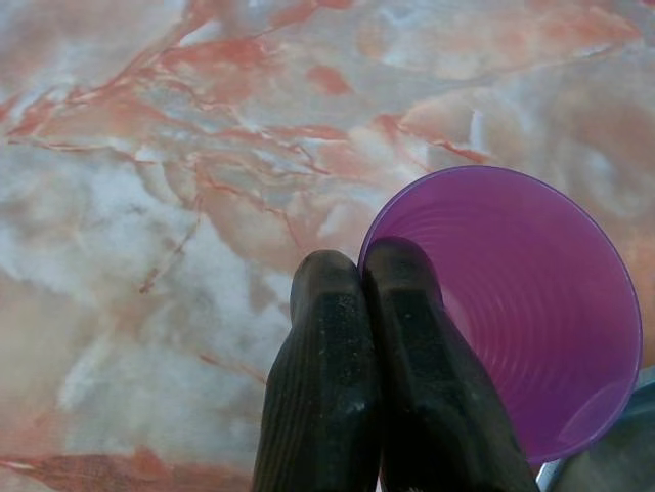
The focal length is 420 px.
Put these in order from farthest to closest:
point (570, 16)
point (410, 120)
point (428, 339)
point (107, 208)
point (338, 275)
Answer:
point (570, 16)
point (410, 120)
point (107, 208)
point (338, 275)
point (428, 339)

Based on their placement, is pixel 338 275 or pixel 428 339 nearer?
pixel 428 339

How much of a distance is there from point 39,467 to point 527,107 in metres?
0.310

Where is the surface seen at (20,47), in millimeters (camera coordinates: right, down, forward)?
(-177, -112, 233)

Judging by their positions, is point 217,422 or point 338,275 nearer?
point 338,275

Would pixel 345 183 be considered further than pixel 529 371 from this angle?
Yes

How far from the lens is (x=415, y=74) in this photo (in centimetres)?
25.9

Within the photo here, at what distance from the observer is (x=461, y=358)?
61 mm

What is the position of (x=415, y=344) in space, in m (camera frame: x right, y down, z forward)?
(0.013, 0.015, 0.062)

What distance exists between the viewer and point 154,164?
8.37 inches

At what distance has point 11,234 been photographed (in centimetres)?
19.0

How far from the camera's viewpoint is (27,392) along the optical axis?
0.543ft

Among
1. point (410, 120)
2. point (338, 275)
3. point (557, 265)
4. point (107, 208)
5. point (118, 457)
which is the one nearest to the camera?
point (338, 275)

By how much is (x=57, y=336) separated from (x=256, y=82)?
0.168 metres

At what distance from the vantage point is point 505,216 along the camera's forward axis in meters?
0.130

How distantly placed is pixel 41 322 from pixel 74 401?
0.125ft

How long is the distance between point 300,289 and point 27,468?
15.1 cm

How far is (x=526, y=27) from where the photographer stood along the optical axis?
0.950 ft

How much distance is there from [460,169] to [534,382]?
7.0cm

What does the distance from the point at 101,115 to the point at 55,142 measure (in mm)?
27

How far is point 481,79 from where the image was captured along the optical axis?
0.264m

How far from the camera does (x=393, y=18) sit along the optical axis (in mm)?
277

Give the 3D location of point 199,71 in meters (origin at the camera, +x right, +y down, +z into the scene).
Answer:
(-0.078, -0.102, 0.241)
